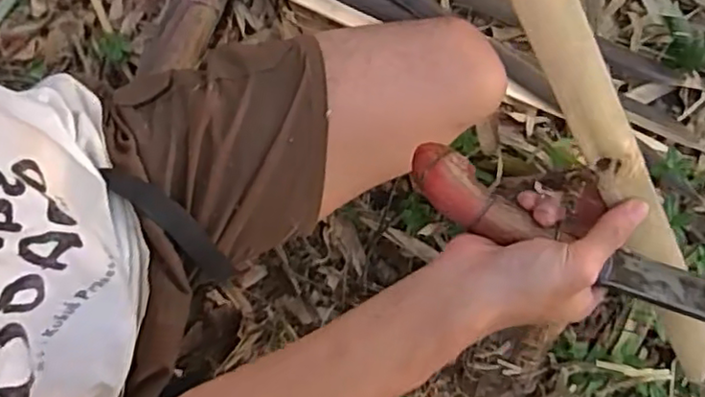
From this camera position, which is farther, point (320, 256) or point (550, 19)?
point (320, 256)

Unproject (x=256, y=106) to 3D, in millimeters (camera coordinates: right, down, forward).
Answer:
(-79, -76, 537)

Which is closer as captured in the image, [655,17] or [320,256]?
[320,256]

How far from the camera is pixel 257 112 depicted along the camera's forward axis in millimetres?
536

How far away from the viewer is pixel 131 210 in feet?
1.691

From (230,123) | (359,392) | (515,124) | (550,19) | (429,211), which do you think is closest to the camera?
(550,19)

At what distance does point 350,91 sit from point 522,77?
441mm

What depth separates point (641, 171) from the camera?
0.383 m

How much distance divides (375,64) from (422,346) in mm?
261

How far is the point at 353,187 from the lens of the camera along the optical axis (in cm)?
57.9

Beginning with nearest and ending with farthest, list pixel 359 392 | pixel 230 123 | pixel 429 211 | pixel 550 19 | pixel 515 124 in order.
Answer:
1. pixel 550 19
2. pixel 359 392
3. pixel 230 123
4. pixel 429 211
5. pixel 515 124

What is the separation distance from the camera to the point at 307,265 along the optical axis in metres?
0.822

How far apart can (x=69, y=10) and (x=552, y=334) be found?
739 millimetres

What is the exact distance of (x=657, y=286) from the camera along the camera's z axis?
401 mm

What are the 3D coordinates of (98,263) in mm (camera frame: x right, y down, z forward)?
(-154, 39, 408)

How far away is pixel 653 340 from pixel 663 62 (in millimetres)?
429

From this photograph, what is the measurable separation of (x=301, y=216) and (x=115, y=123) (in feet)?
0.562

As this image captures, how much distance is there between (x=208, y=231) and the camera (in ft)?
1.820

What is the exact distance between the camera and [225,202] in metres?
0.548

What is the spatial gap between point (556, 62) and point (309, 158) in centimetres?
26.3

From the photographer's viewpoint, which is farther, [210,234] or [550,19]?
[210,234]

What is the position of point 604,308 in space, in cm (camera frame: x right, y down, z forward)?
(34.2, 14.8, 84.9)

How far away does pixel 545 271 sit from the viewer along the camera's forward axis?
1.193 feet
